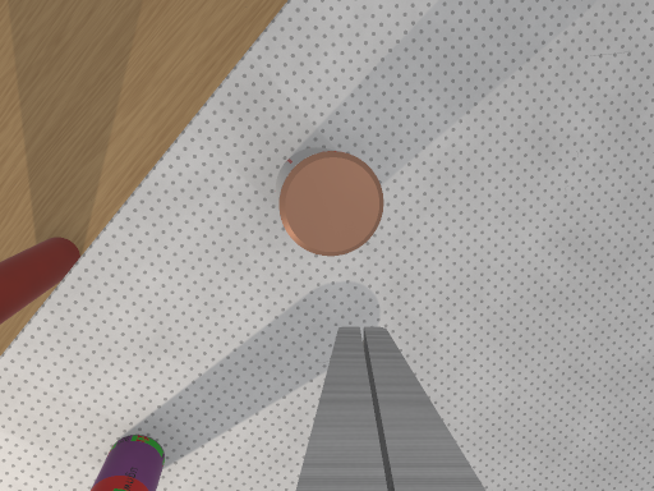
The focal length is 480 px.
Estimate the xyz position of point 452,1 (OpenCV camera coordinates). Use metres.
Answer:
(0.109, -0.211, 0.419)

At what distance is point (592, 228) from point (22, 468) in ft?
1.987

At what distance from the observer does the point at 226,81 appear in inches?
16.13

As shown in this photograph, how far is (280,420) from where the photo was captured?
0.487 metres

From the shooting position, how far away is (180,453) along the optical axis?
1.578 feet

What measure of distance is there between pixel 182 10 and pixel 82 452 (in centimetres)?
86.9

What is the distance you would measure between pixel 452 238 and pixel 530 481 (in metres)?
0.303

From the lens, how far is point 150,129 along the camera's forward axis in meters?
1.041

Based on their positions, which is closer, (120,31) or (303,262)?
(303,262)

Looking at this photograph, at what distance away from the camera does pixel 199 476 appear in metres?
0.489

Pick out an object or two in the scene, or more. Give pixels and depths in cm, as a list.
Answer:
- can (328, 201): 33.2 cm

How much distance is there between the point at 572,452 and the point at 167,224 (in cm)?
50.0

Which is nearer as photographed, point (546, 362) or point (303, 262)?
point (303, 262)

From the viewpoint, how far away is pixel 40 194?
3.419 ft

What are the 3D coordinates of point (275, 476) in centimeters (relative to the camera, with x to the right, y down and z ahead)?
(-5.4, 24.0, 50.1)

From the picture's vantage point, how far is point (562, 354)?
1.679ft

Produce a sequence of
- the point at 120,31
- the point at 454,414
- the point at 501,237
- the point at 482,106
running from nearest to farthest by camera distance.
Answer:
the point at 482,106 < the point at 501,237 < the point at 454,414 < the point at 120,31

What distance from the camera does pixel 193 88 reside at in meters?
1.034
